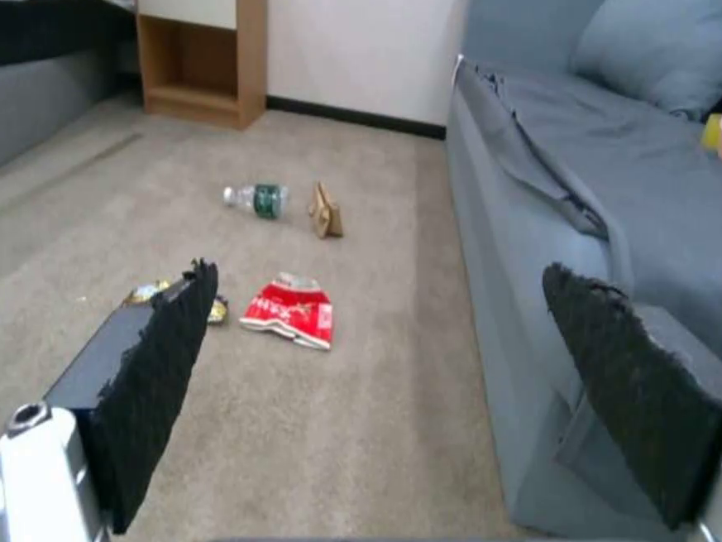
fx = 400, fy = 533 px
The red-and-white wrapper at 289,313 lies at roughly 74.5cm from the camera.
Depth comparison of point 29,219 and point 27,305: the farther is point 29,219.
The scene depth at point 607,197 is 45.2cm.
Point 407,88 is at a depth of 176.7cm.
